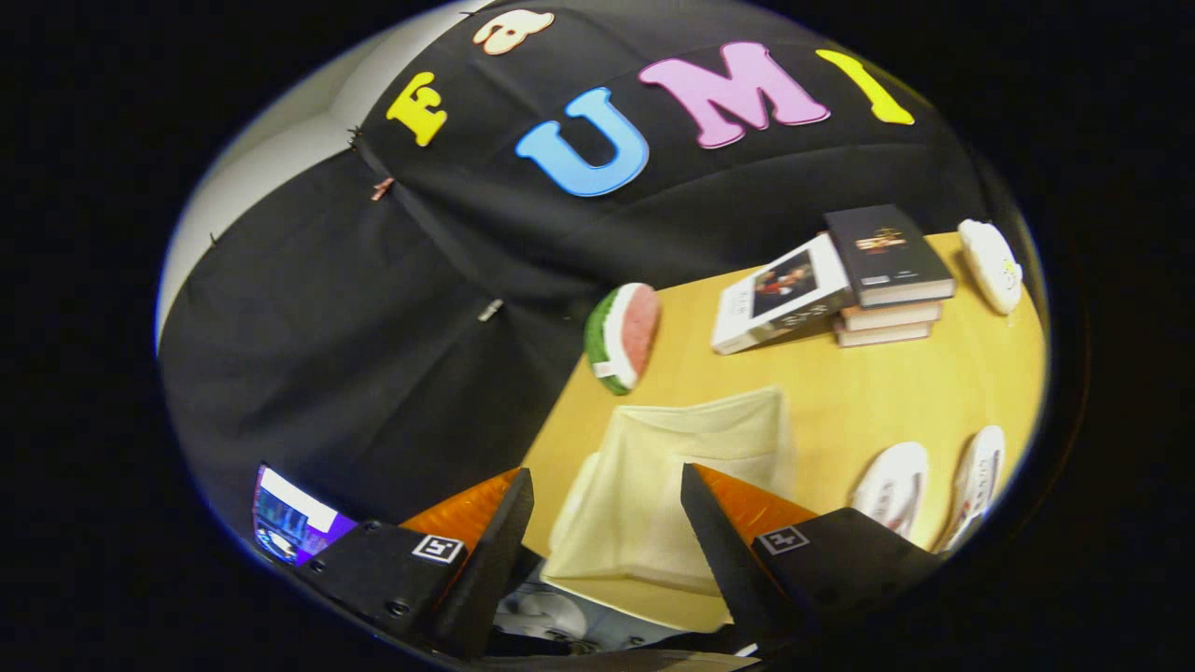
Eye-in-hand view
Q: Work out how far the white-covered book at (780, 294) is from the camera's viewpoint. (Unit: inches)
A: The depth is 17.1 in.
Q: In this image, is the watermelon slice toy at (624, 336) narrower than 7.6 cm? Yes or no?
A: no
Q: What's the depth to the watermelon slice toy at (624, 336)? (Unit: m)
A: I'd say 0.581 m.
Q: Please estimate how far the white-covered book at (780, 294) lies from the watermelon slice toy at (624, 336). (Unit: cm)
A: ~29.8 cm
